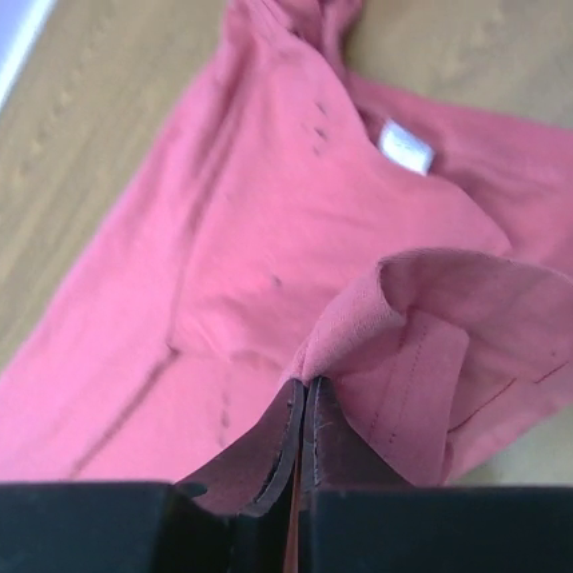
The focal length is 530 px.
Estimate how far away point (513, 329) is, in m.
0.204
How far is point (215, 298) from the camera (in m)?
0.349
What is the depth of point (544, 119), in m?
0.247
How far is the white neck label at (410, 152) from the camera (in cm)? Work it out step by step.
True span ≈ 3.1 cm
Edges: (381, 133), (431, 166)
Span in pixels = √((431 − 381)² + (166 − 133)²) = 60 px
Depth = focal length × true span / span in pixels = 530 × 3.1 / 60 = 27.4 cm
